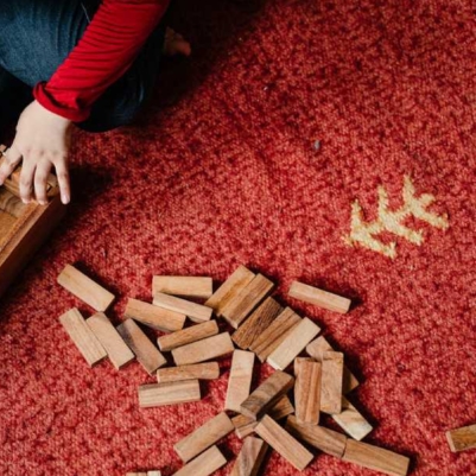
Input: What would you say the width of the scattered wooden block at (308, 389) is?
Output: About 0.03 metres.
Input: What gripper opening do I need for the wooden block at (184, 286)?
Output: About 0.02 metres.
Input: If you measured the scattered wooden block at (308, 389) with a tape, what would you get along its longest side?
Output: About 0.07 metres.
